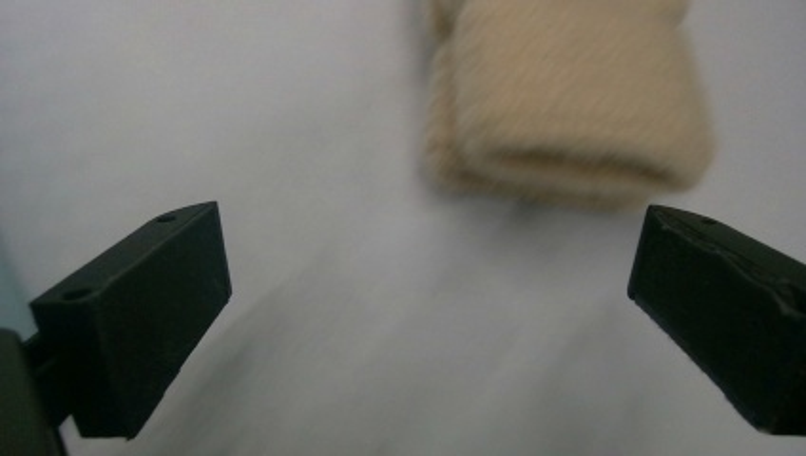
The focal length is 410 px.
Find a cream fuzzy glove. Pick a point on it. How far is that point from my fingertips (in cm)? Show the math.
Where the fingertips would meet: at (440, 235), depth ~ 11.2 cm
Cream fuzzy glove: at (569, 124), depth ~ 10.6 cm
Ahead = object depth - fingertip depth = 10.6 - 11.2 = -0.6 cm
Right of the fingertips ~ 3.3 cm
Down from the fingertips ~ -2.9 cm
Distance = sqrt(ahead**2 + right**2 + down**2) = sqrt((-0.6)**2 + 3.3**2 + (-2.9)**2) = 4.4 cm
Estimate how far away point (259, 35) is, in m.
0.164
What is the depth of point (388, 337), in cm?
11.8
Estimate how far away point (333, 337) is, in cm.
11.7
